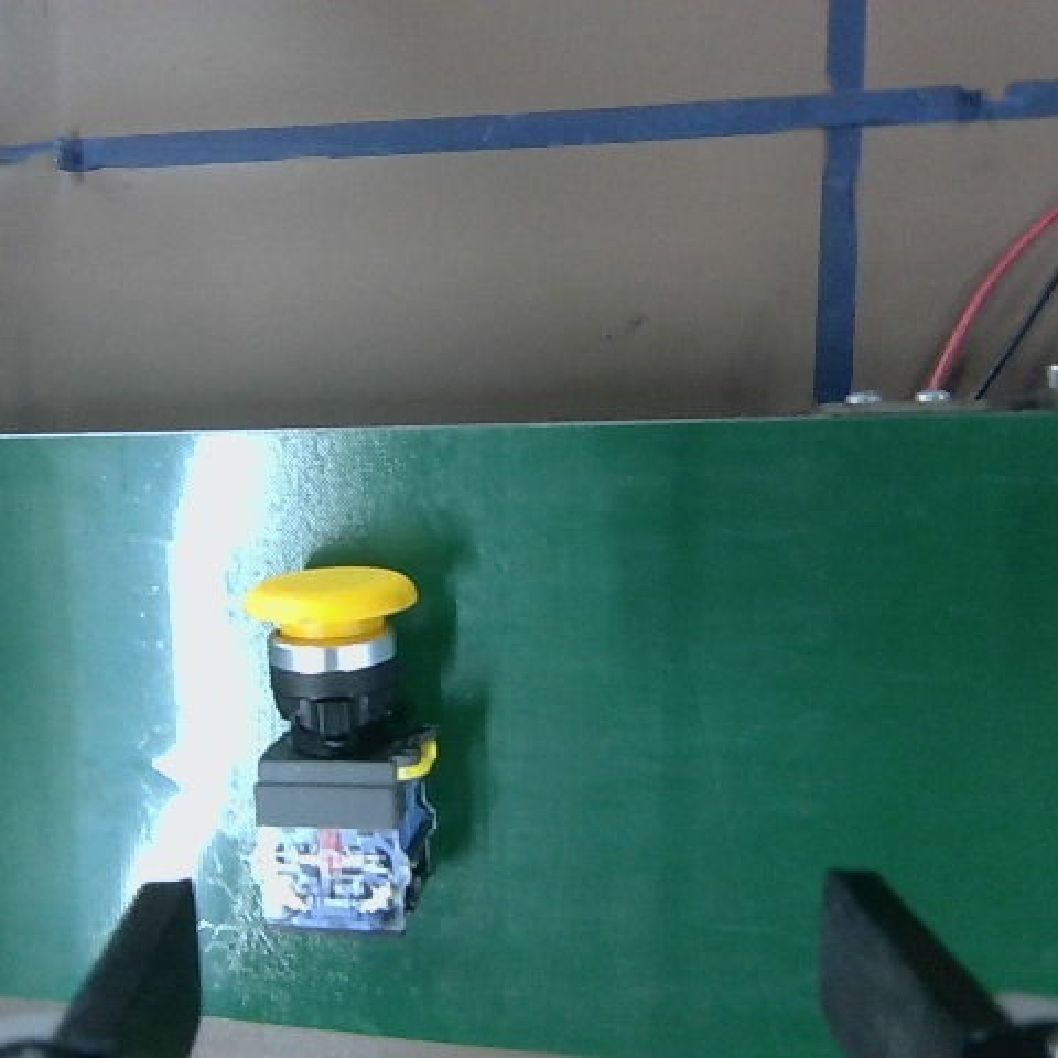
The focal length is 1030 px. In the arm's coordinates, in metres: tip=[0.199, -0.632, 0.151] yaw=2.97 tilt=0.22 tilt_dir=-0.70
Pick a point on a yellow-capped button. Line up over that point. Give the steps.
Yellow-capped button: at (331, 605)
Spot straight below the gripper: (548, 767)
Offset right in the picture ≈ -0.044 m
Offset up in the picture ≈ 0.042 m
Picture right, in the arm's axes = (cos(yaw), sin(yaw)) = (cos(2.97), sin(2.97)) = (-0.985, 0.171)
Picture up, in the arm's axes = (-sin(yaw), cos(yaw)) = (-0.171, -0.985)
Move = offset right × picture right + offset up × picture up = -0.044 × (-0.985, 0.171) + 0.042 × (-0.171, -0.985) = (0.036, -0.049) m
New position = tip + move = (0.199, -0.632) + (0.036, -0.049) = (0.235, -0.681) m
Distance to move = √(0.036² + (-0.049)²) = 0.061 m
Lined up to begin with (within 0.02 m)? 0.061 ≥ 0.02, so no
